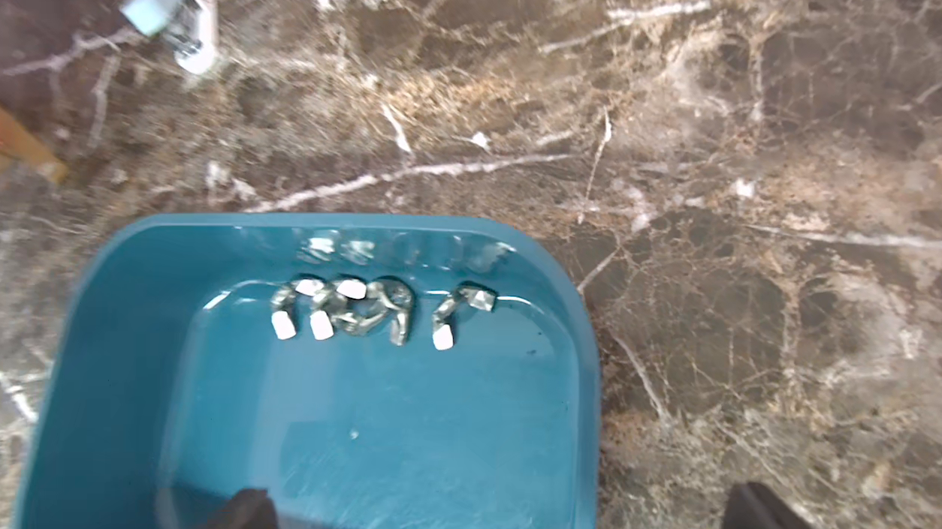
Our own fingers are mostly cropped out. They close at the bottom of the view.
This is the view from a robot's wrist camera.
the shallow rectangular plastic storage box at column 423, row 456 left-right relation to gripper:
left
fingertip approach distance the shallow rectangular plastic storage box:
99 millimetres
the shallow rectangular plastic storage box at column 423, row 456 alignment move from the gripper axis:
31 millimetres to the left; 99 millimetres down
